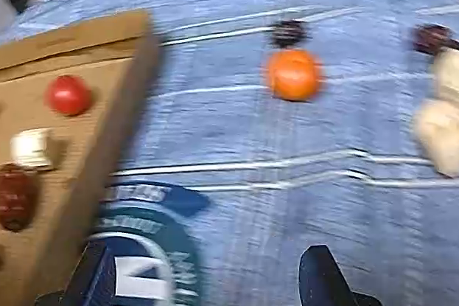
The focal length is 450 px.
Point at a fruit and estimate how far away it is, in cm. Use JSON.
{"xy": [295, 78], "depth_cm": 26.1}
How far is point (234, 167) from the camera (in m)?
0.247
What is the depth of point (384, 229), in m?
0.191
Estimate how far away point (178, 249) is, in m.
0.219
